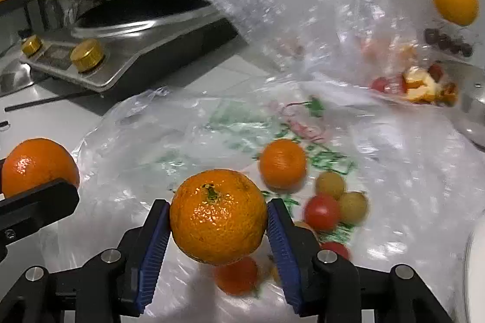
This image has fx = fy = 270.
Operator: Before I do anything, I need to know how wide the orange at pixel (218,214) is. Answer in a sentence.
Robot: It's about 4.1cm across.
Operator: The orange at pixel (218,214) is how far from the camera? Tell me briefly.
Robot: Roughly 10.0cm from the viewpoint.
